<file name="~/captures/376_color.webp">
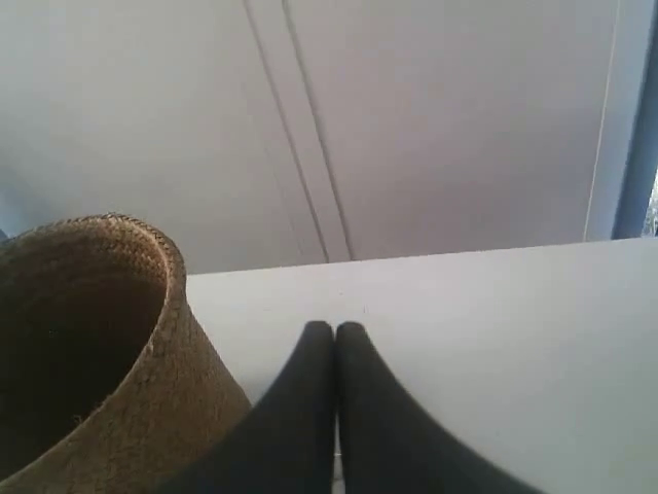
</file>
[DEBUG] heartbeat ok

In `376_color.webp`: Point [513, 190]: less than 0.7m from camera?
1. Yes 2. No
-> 2
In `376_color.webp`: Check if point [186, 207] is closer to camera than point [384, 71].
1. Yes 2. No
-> 2
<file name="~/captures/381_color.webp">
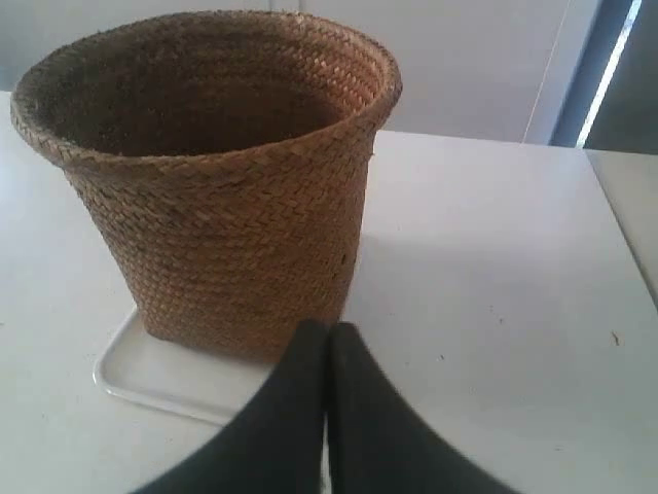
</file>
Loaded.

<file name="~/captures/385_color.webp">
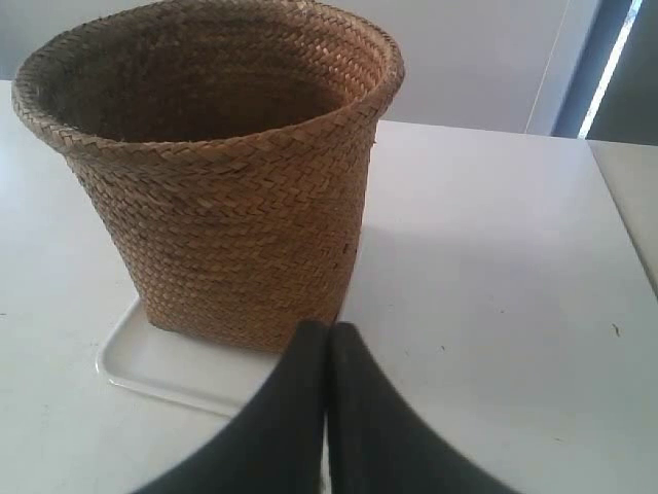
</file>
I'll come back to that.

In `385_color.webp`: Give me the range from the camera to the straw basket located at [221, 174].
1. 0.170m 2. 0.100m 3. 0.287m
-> 3
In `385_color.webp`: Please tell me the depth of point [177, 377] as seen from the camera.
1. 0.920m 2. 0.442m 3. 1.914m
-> 2
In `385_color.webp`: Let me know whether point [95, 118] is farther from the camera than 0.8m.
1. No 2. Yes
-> 1
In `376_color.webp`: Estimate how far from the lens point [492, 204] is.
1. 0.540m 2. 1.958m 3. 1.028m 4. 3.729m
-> 3
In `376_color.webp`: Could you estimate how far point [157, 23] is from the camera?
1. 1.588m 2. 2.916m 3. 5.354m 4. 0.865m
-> 4
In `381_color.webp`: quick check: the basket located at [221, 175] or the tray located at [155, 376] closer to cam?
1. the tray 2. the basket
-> 2
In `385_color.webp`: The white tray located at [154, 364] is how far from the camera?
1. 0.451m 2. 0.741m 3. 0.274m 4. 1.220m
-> 1
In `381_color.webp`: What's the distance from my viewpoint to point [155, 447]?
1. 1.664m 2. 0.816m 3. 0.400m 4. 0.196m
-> 3
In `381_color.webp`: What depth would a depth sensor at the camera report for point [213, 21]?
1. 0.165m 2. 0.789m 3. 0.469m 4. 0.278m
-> 3
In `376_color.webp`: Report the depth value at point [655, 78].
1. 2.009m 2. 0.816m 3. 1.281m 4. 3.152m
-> 2
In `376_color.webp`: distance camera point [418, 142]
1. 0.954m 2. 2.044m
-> 1
